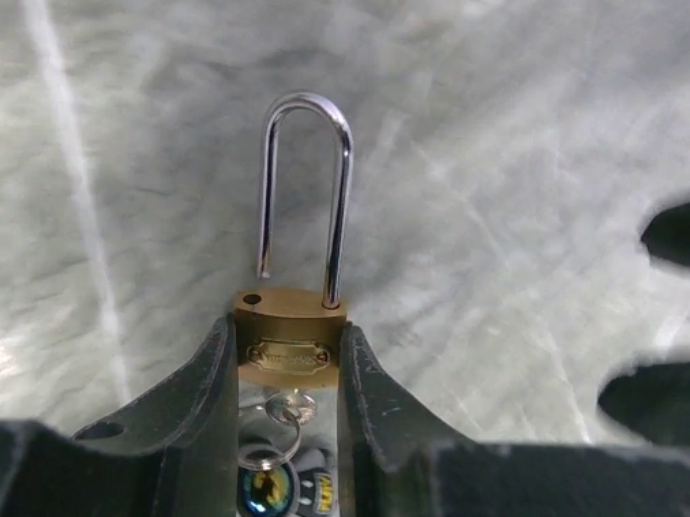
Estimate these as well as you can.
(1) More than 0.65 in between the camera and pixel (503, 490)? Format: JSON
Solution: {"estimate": true}
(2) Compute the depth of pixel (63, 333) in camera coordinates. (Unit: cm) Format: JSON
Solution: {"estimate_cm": 13.3}
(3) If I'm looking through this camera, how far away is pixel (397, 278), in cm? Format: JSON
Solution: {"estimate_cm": 17.0}
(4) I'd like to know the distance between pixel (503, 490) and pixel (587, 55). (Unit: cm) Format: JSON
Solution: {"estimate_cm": 17.2}
